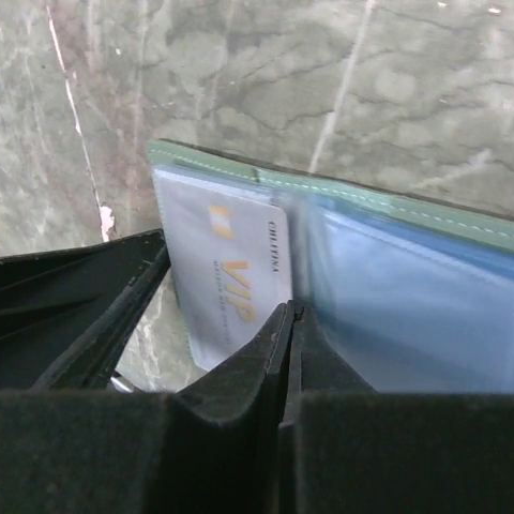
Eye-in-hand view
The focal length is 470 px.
left/right distance from the fingertips to the silvery-white card located at (226,229)
Answer: Left by 2.3 centimeters
What's the forward offset of the silvery-white card located at (226,229) from the fingertips along the tool axis?
Answer: Roughly 2.4 centimeters
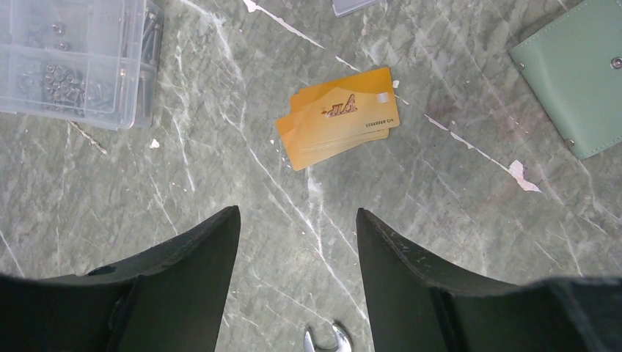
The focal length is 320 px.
left/right distance from the fingertips to the wallet located at (566,58)
Answer: Right by 20.0 centimeters
What's the forward offset of the wallet located at (566,58) from the fingertips along the tool axis?
Answer: Roughly 14.3 centimeters
